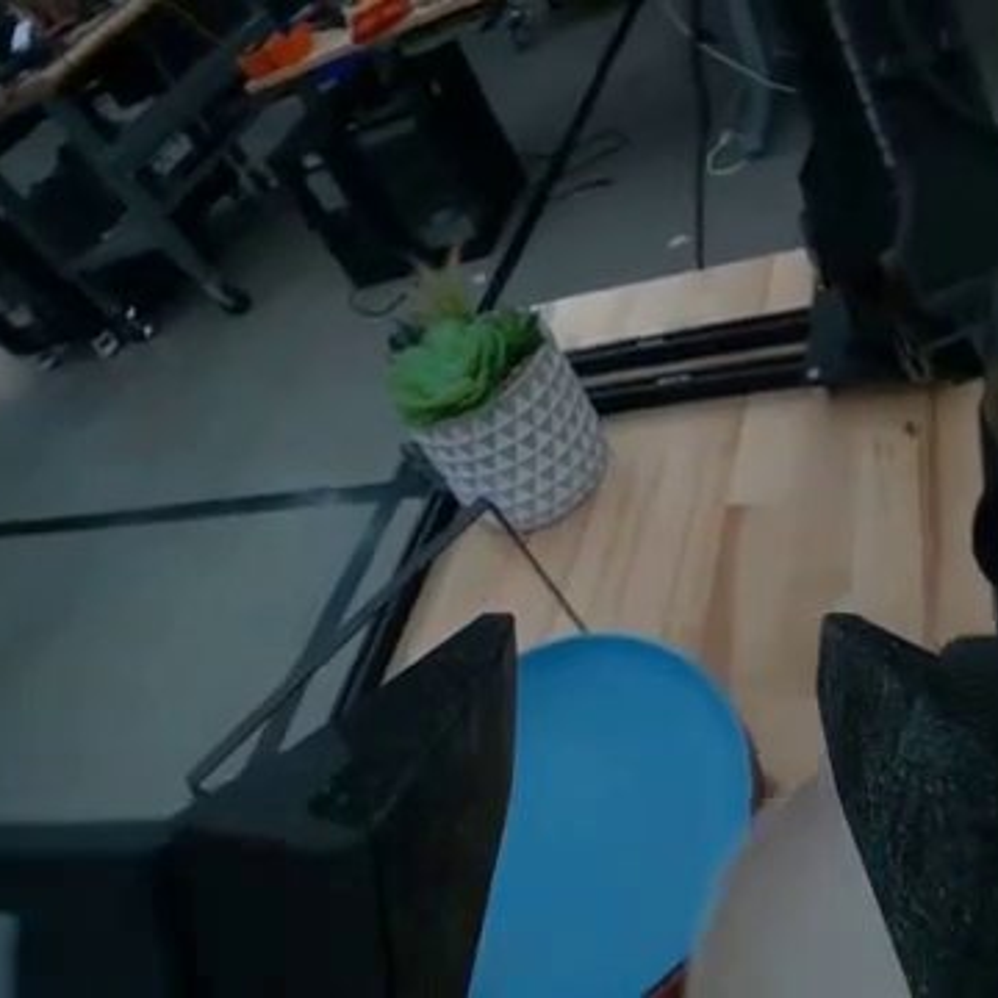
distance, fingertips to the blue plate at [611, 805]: 37 centimetres
